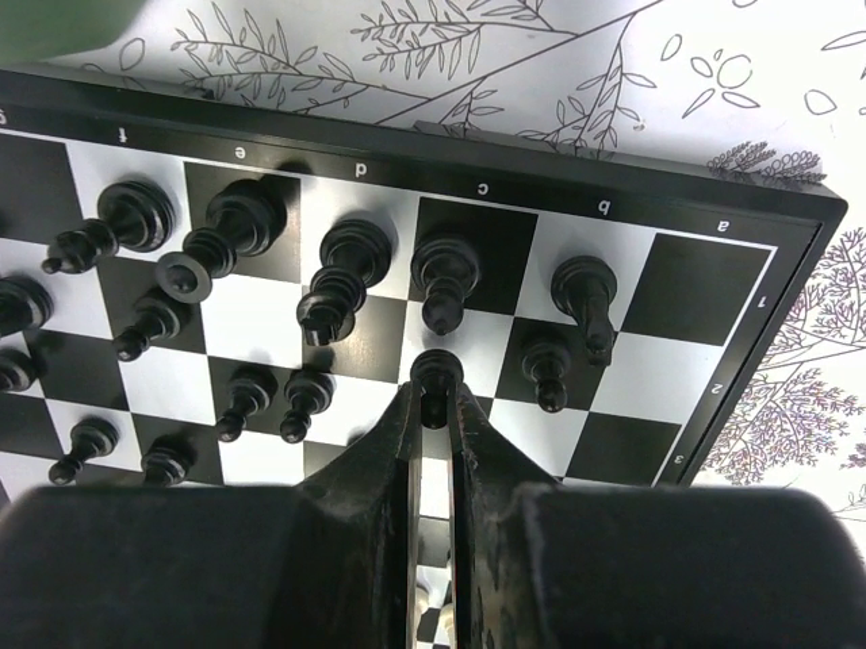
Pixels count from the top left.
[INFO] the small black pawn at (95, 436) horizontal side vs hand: Left
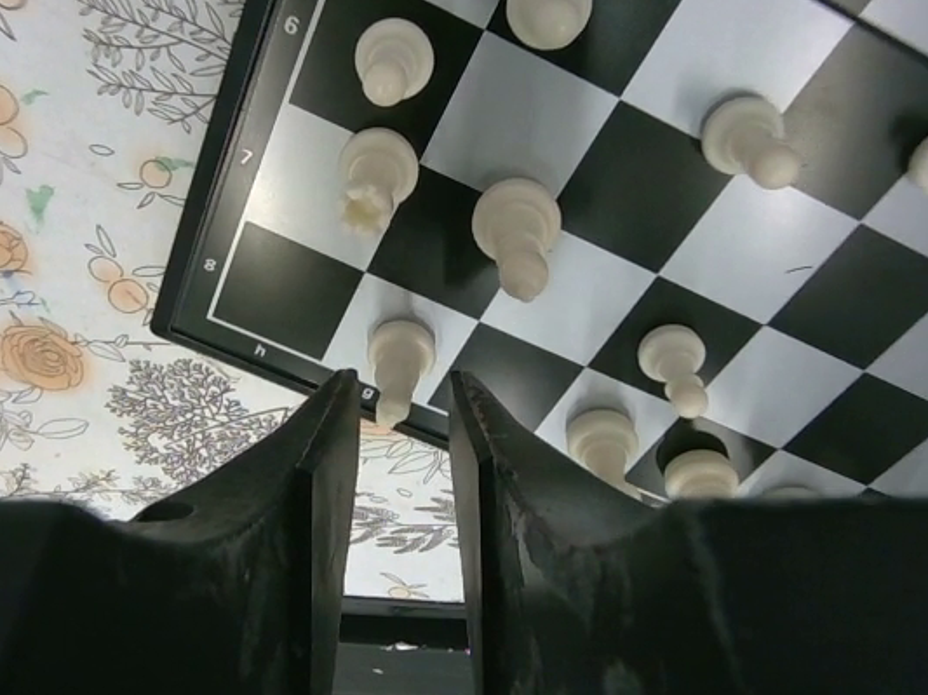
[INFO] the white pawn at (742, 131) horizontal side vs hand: Right
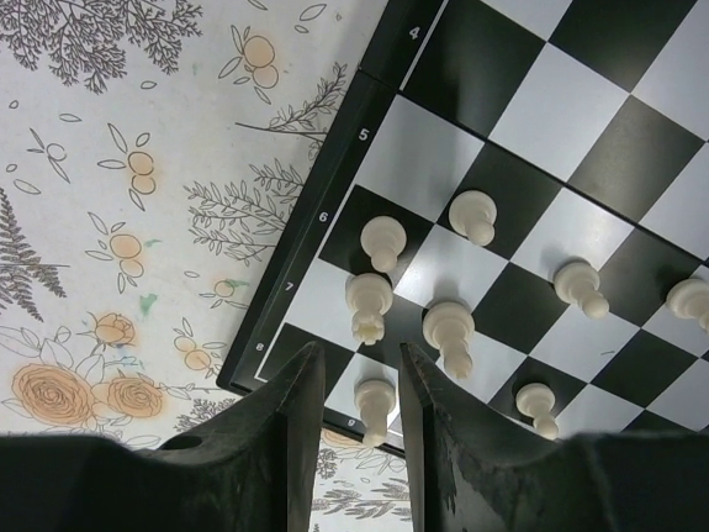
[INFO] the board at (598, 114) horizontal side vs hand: Right
